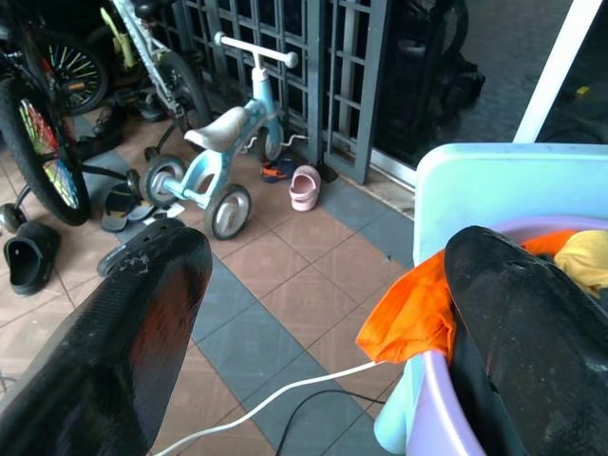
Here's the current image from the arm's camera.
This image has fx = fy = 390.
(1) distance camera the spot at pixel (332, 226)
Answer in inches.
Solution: 47.3 in
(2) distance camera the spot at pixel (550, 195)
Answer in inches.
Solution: 15.7 in
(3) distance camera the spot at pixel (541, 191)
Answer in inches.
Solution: 15.6 in
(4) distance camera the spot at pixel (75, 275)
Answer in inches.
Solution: 43.3 in
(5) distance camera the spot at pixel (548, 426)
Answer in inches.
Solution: 2.5 in
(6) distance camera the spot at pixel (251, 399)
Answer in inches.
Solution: 34.3 in
